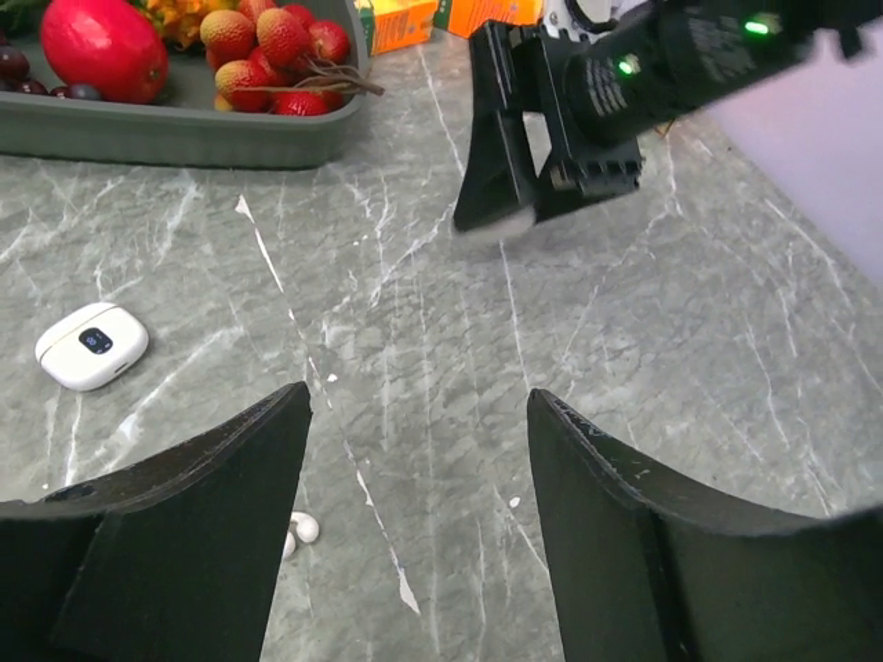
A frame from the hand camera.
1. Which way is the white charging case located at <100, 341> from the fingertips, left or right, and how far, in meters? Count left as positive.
+0.190
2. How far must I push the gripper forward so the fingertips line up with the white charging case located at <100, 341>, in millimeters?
108
